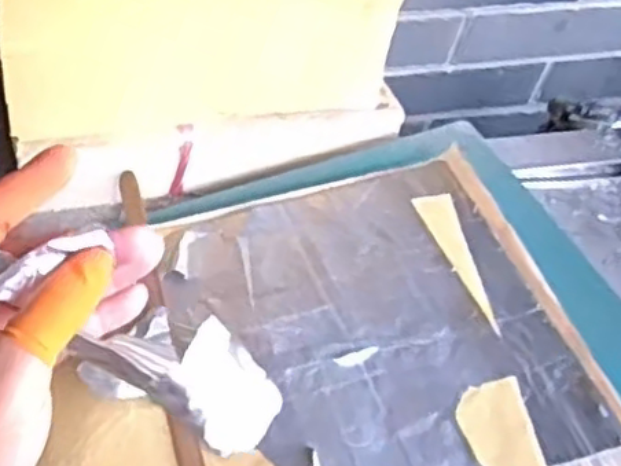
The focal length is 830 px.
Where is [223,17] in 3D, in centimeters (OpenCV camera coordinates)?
(-5.3, -12.8, 49.1)

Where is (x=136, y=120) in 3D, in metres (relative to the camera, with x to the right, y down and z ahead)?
(-0.111, -0.072, 0.518)

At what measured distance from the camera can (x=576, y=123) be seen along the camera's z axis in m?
0.76

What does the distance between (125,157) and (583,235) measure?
1.107 ft

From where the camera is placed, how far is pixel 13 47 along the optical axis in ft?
1.49

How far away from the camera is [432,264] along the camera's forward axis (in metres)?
0.49

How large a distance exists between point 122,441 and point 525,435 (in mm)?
192

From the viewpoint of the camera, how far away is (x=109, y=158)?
1.725ft

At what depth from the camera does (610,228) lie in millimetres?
666

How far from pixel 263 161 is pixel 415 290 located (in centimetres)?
15.6

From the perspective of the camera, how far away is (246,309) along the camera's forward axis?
18.32 inches

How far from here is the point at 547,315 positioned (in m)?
0.47

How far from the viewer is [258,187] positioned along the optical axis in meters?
0.55

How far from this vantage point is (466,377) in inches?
17.53

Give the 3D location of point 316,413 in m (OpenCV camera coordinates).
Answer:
(0.000, 0.089, 0.426)
